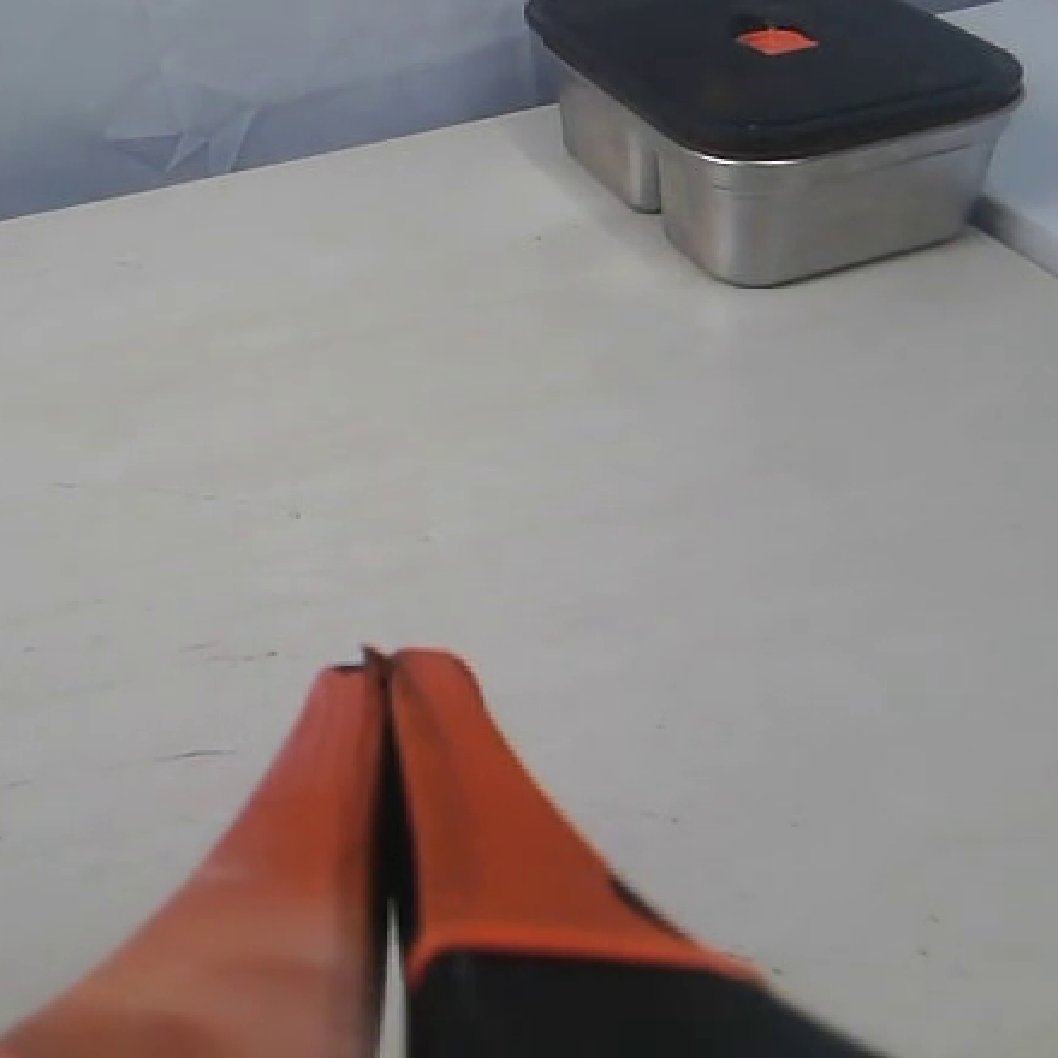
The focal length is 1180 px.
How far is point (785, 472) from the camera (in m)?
0.40
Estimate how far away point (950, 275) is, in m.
0.48
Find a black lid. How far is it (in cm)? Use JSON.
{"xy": [753, 54], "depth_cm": 51.2}
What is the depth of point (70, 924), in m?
0.29
